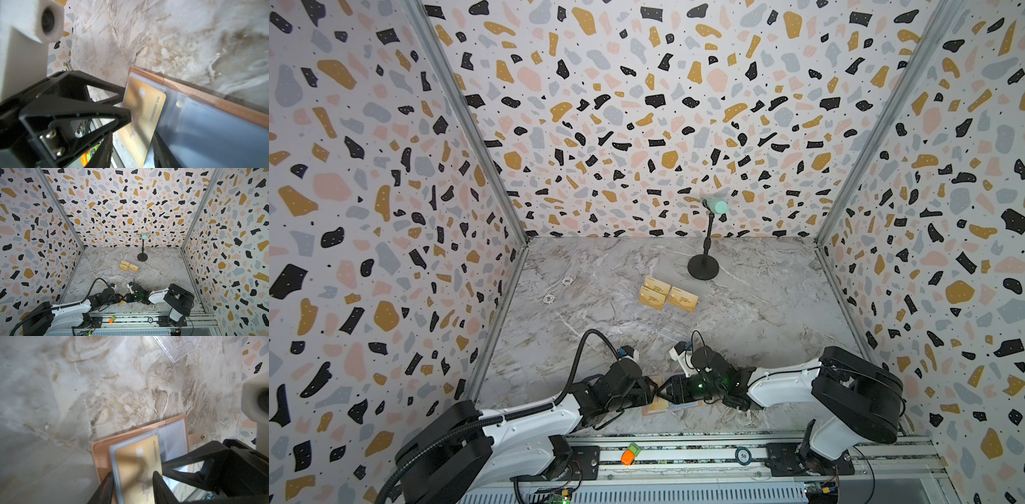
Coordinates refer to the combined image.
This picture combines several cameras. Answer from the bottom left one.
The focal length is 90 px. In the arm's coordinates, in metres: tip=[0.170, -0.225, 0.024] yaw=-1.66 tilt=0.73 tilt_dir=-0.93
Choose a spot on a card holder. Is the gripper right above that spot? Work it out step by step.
Card holder: pixel (100, 452)
Where the gripper would land: (130, 477)
Offset right in the image ≈ -0.026 m
Offset up in the image ≈ 0.026 m
Image right, in the arm's axes = (cos(yaw), sin(yaw)) = (cos(-1.66), sin(-1.66)) = (-0.089, -0.996)
Image up, in the arm's axes = (-sin(yaw), cos(yaw)) = (0.996, -0.089)
Move = offset right × image right + offset up × image up = -0.026 × (-0.089, -0.996) + 0.026 × (0.996, -0.089) = (0.028, 0.024) m
Goal = tip + move = (0.170, -0.225) + (0.028, 0.024) = (0.198, -0.201) m
Length of the move = √(0.028² + 0.024²) = 0.037 m
Lined up (within 0.02 m)? 0.037 ≥ 0.02, so no
